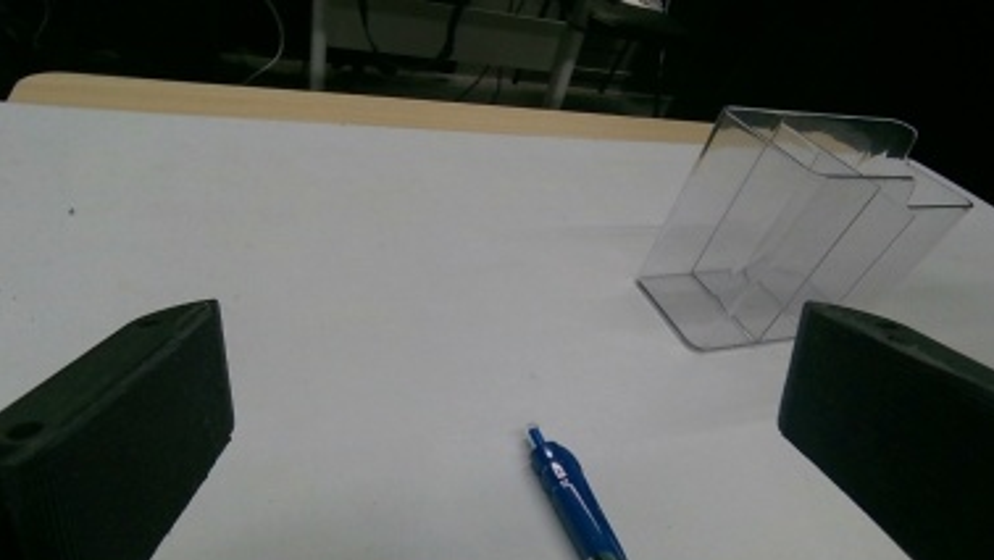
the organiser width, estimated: 0.16m
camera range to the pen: 0.19m
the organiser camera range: 0.24m
